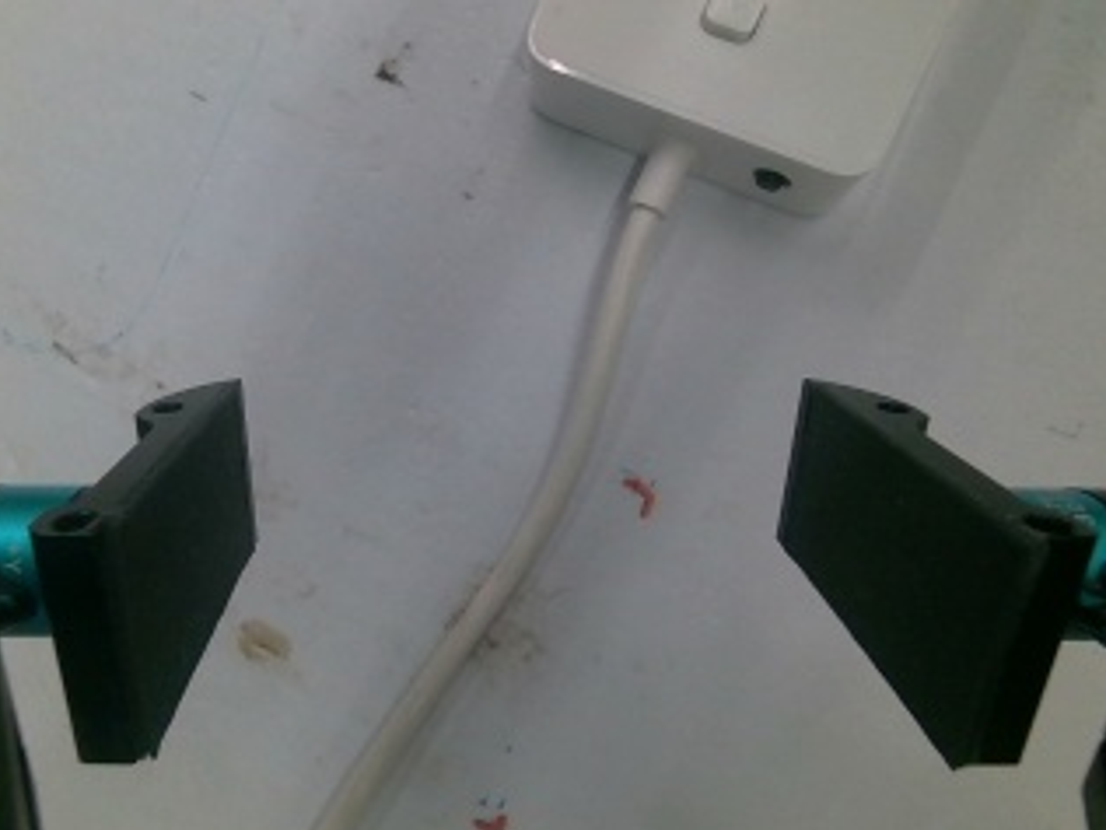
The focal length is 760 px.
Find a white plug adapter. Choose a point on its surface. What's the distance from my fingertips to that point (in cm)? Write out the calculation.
Where the fingertips would meet: at (520, 463), depth ≈ 11.2 cm
White plug adapter: at (768, 78), depth ≈ 17.0 cm
Forward = object depth − fingertip depth = 17.0 − 11.2 = 5.8 cm
Right of the fingertips ≈ 6.1 cm
Down from the fingertips ≈ -8.3 cm
Distance = √(forward² + right² + down²) = √(5.8² + 6.1² + (-8.3)²) = 11.8 cm
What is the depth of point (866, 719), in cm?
18.7
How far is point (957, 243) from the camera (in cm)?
18.9
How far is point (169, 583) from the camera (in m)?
0.08
